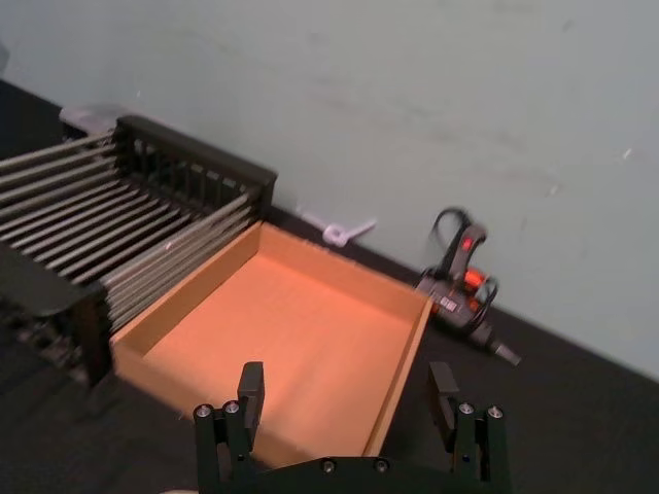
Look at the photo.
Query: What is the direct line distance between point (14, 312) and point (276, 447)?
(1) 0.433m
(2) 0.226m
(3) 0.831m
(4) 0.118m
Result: 2
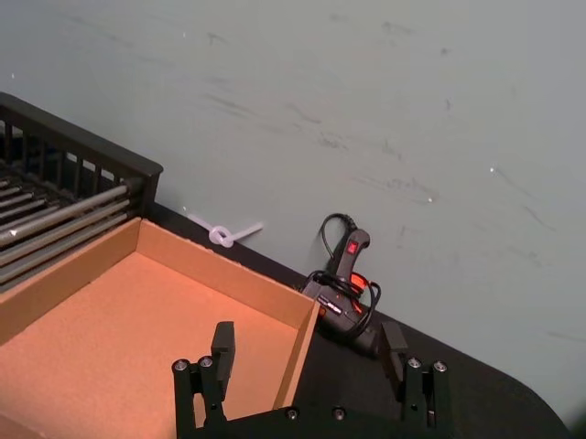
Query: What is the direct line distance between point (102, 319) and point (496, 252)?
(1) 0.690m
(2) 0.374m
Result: 2
